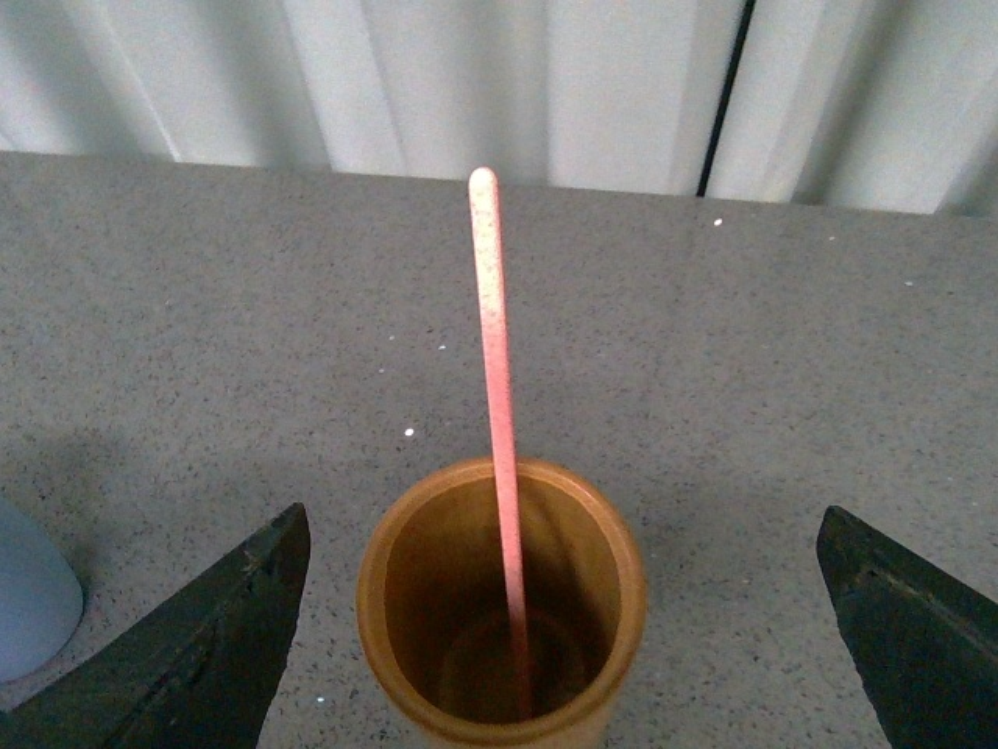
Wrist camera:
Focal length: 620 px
Question: Identify the one nearer the gripper fingertips: the blue cup at pixel [28, 593] or the holder at pixel [378, 617].
Answer: holder

Question: aim check on the chopstick at pixel [496, 392], tolerance 5 cm
Answer: Yep

